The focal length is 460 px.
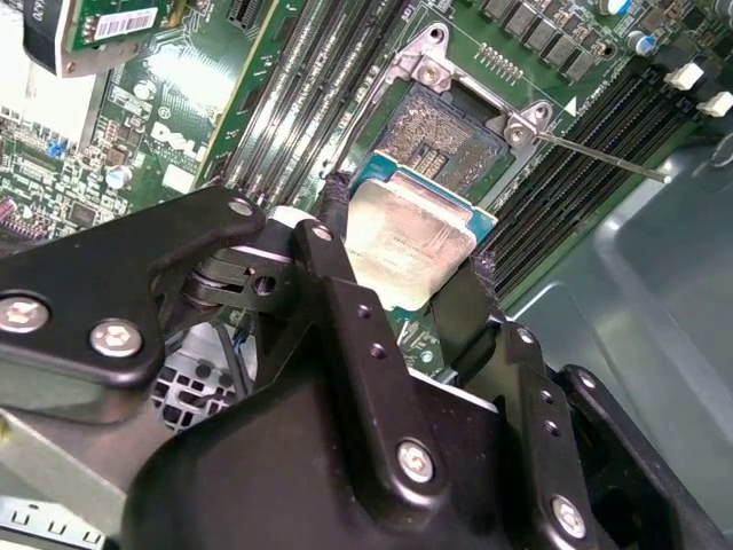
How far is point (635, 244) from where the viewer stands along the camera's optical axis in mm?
205

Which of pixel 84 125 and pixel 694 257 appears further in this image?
pixel 84 125

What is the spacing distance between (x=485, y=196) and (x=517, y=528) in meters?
0.169

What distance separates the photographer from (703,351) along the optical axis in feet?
0.511

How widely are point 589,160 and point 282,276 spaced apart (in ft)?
0.535

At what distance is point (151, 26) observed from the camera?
15.3 centimetres

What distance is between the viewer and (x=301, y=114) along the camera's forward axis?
0.194 metres

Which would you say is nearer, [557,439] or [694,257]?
[557,439]

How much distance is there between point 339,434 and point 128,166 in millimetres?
195

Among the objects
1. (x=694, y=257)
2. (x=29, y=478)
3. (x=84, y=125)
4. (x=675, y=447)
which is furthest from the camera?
(x=84, y=125)

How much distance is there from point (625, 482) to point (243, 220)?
97 mm

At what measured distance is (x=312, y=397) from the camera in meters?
0.072

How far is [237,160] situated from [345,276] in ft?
0.420

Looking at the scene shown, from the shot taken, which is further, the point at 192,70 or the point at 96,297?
the point at 192,70

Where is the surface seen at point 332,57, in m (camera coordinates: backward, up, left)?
(-0.181, 0.086, 0.013)

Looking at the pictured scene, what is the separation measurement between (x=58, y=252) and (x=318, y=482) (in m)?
0.052

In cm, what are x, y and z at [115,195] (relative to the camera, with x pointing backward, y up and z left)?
(-22.2, 3.8, 12.2)

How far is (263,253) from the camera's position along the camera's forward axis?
10.2 centimetres

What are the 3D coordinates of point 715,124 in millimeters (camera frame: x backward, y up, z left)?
(-191, 63, -149)

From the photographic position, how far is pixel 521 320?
24.6cm

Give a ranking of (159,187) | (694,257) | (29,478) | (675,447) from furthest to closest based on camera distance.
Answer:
(159,187) → (694,257) → (675,447) → (29,478)

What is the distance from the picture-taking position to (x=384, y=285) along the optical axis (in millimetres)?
156

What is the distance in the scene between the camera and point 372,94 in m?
0.189
